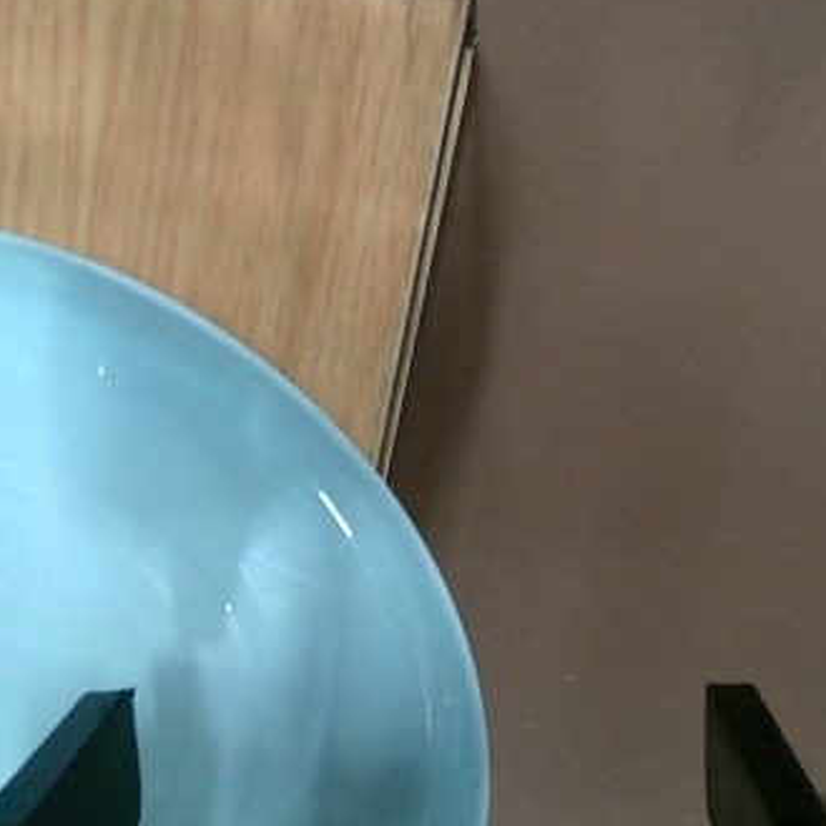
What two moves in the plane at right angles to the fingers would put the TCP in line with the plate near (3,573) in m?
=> Left: 0.072 metres; up: 0.021 metres
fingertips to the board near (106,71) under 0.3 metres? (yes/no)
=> Yes
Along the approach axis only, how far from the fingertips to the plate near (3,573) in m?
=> 0.006 metres
